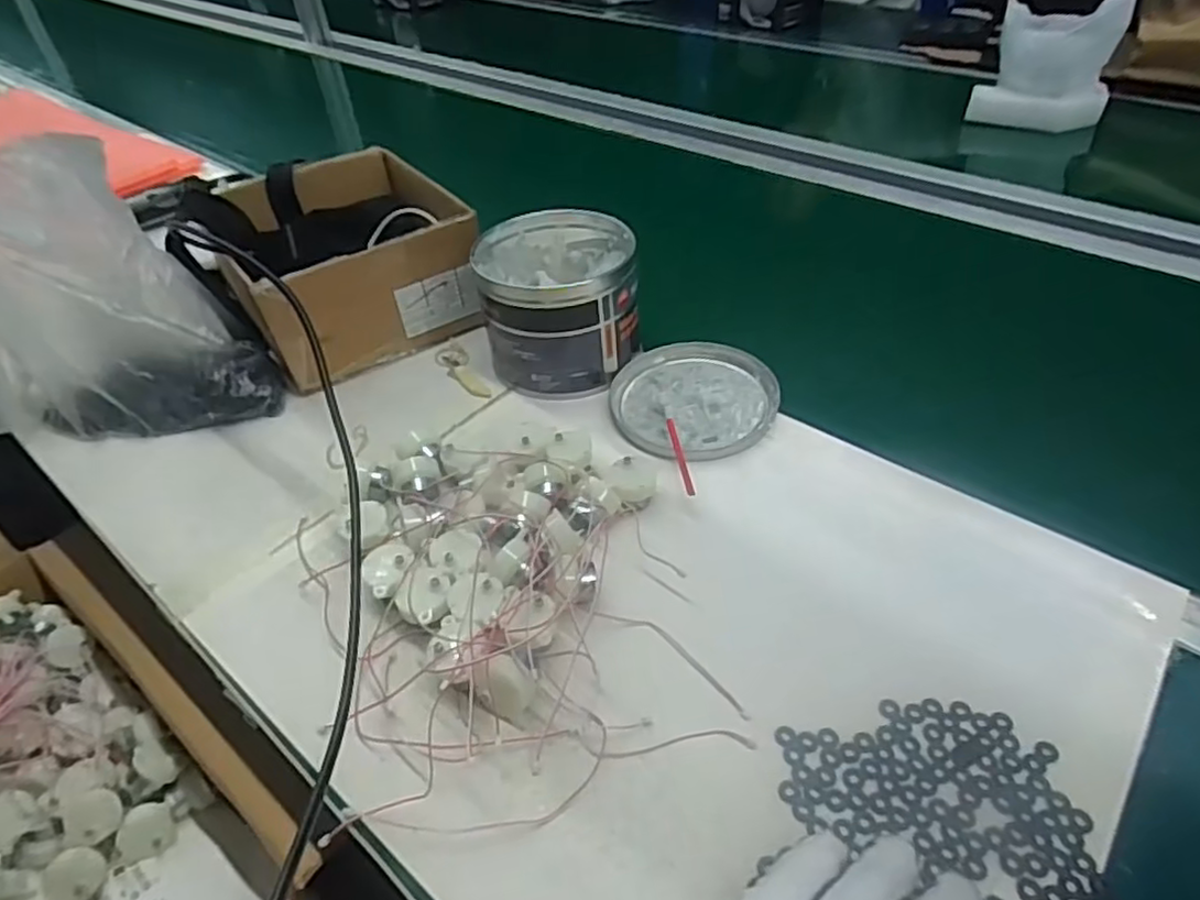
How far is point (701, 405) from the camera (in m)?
0.568
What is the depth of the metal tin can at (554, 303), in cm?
59.7
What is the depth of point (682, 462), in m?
0.509
